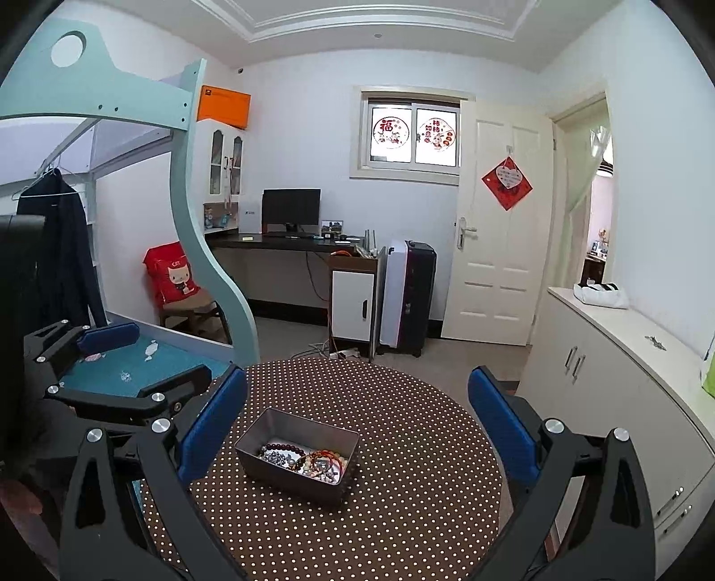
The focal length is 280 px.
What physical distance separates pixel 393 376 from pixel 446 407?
14.0cm

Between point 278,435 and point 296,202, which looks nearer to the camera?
point 278,435

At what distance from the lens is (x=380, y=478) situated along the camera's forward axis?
0.321 meters

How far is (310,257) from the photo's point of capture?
238.5 centimetres

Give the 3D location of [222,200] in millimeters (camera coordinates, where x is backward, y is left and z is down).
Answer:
(-2032, 1129, -759)

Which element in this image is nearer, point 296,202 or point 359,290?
point 359,290

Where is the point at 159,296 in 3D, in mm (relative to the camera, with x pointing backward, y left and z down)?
(-1552, 1365, 35)

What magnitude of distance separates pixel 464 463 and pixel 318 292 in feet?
7.215

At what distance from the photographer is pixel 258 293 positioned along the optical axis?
8.539 ft

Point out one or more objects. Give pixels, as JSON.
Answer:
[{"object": "bracelets", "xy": [309, 461]}]

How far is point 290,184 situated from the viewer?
7.170 feet

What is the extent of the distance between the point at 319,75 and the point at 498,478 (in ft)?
9.053

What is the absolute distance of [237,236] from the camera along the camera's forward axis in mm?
2110

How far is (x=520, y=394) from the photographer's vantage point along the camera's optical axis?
3.948 feet

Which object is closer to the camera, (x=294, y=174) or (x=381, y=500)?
(x=381, y=500)

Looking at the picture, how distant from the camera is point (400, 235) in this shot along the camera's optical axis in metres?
2.175

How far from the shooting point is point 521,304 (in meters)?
2.025

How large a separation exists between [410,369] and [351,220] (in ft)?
4.102
